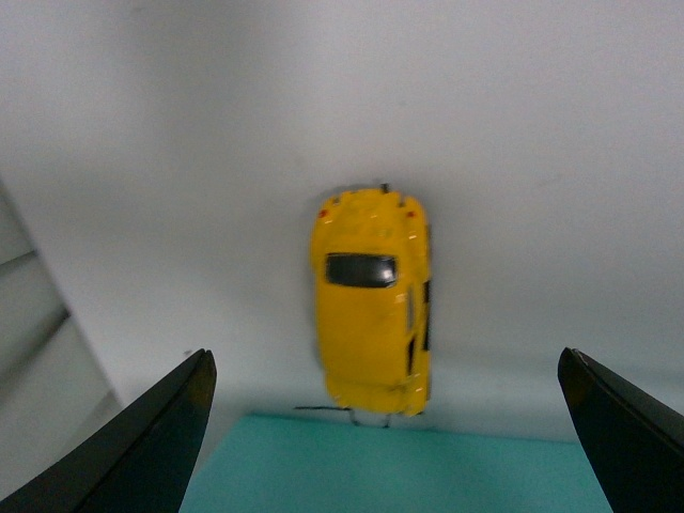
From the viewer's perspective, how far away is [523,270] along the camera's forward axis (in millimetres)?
163

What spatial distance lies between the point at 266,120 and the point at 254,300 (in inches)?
3.28

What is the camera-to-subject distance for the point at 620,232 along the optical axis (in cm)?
14.8

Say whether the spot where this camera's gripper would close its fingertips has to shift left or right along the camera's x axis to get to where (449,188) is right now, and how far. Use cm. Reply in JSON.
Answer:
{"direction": "right", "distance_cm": 3.0}

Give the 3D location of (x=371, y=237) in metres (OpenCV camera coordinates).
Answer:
(0.010, -0.009, 0.150)

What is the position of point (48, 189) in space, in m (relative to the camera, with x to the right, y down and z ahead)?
(-0.136, -0.034, 0.196)

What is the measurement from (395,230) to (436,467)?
117mm

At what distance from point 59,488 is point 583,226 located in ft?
0.528

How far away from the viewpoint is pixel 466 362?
0.616 feet

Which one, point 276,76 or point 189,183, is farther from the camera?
point 189,183

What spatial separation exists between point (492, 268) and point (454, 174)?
40 millimetres

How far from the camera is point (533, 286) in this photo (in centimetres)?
16.5

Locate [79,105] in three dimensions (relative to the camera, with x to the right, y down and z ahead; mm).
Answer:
(-108, -65, 174)

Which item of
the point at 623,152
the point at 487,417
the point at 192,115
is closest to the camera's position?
the point at 623,152

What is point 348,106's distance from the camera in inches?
5.90

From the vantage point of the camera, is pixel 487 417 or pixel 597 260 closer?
pixel 597 260

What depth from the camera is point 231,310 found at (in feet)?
0.679

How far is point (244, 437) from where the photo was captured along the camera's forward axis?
0.226 m

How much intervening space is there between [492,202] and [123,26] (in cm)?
14.9

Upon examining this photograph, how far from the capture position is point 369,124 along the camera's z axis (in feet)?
0.495

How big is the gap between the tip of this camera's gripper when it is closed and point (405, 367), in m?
0.066

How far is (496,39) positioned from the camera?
130 millimetres

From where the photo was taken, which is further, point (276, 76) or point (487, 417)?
point (487, 417)

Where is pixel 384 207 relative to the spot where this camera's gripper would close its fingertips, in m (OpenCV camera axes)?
(0.006, -0.041, 0.050)

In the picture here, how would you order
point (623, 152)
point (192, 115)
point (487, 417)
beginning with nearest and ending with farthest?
point (623, 152) < point (192, 115) < point (487, 417)

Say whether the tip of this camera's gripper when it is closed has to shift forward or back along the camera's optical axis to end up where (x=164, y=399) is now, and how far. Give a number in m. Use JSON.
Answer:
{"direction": "back", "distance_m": 0.023}

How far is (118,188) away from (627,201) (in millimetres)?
202
